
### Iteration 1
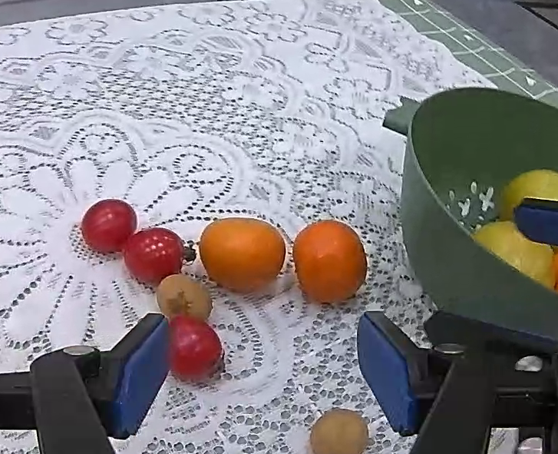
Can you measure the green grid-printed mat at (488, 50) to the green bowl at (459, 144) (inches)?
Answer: 13 in
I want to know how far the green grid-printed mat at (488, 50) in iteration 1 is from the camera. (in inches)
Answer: 26 in

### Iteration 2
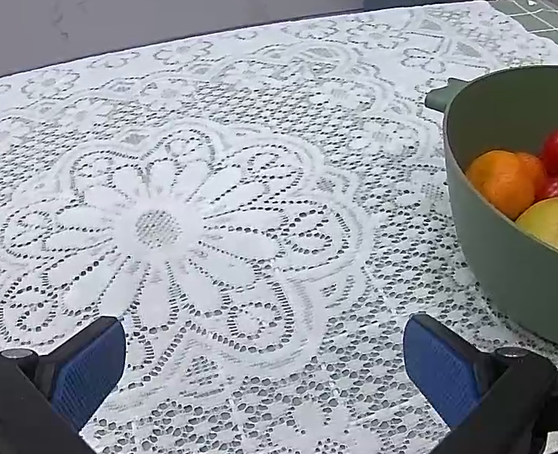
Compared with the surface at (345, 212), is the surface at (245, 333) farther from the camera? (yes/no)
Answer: no
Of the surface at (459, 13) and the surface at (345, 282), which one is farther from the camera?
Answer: the surface at (459, 13)
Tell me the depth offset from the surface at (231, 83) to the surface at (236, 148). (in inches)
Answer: -3 in
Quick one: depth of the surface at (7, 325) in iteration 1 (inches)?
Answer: 10 in
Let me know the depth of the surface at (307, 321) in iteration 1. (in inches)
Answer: 12 in
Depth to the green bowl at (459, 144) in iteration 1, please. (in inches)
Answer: 15 in
